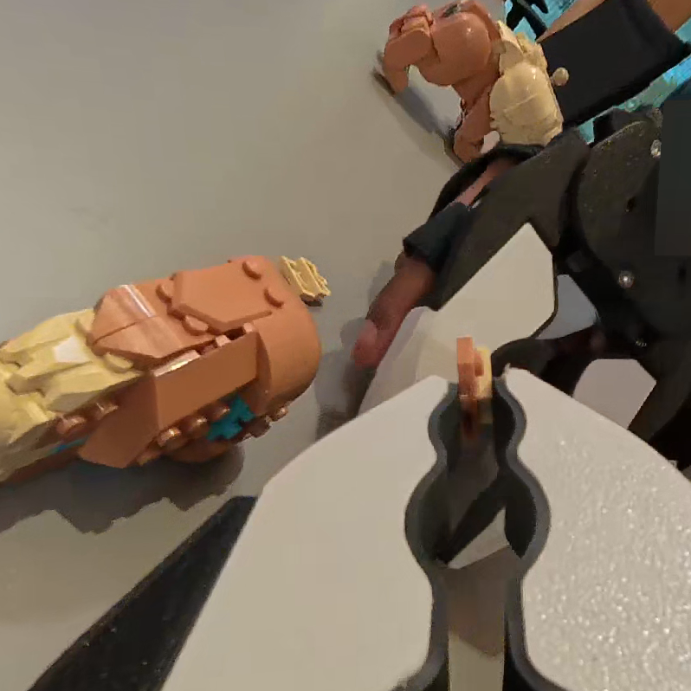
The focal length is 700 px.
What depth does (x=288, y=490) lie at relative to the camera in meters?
0.098

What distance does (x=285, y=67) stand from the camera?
0.391 meters

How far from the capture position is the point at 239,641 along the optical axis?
7.5 cm

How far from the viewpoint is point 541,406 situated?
110mm

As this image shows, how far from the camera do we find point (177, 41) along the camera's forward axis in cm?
32.9

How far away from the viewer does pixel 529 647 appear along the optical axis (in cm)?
6.8

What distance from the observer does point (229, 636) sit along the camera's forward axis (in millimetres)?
76

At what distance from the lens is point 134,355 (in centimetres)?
14.2

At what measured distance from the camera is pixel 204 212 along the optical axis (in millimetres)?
265

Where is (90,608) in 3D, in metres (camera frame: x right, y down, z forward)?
(-0.051, 0.056, 0.150)
